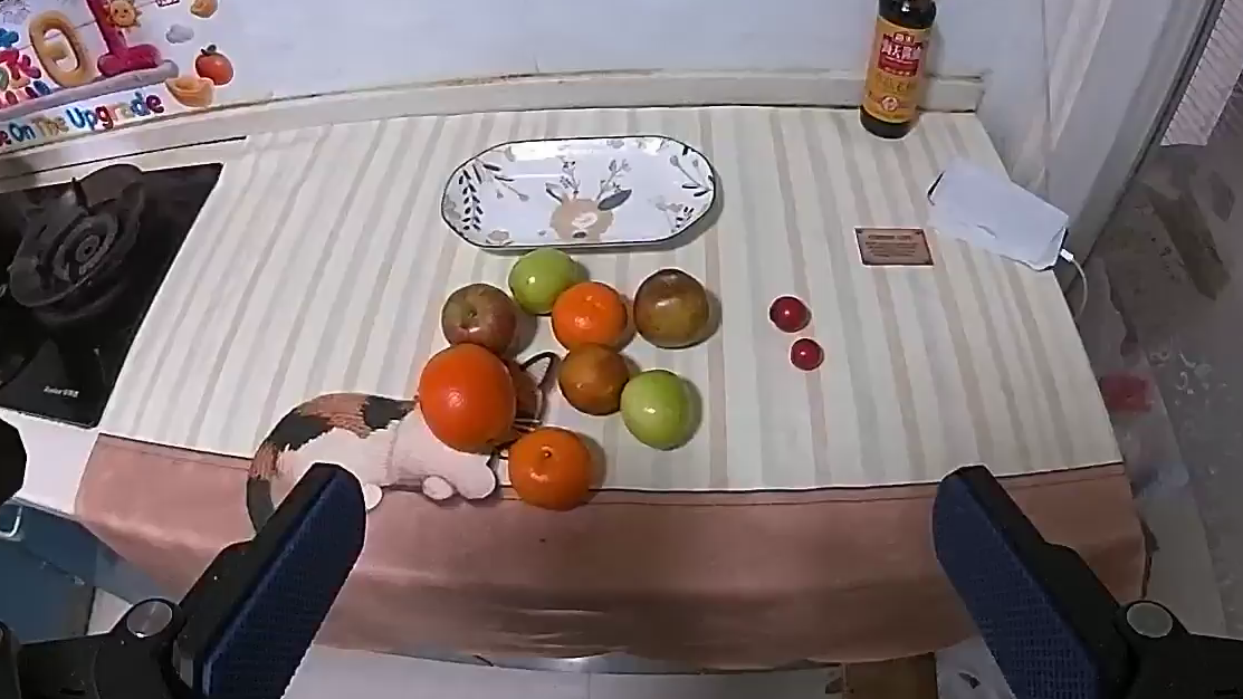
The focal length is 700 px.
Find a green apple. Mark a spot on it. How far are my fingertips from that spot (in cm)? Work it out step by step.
Where the fingertips would meet: at (654, 465), depth ≈ 12.9 cm
Green apple: at (542, 273), depth ≈ 59.2 cm
Ahead = object depth - fingertip depth = 59.2 - 12.9 = 46.3 cm
Right of the fingertips ≈ -9.2 cm
Down from the fingertips ≈ -3.7 cm
Total distance = √(ahead² + right² + down²) = √(46.3² + (-9.2)² + (-3.7)²) = 47.3 cm
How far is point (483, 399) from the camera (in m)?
0.511
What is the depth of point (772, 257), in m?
0.655
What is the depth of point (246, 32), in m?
0.725
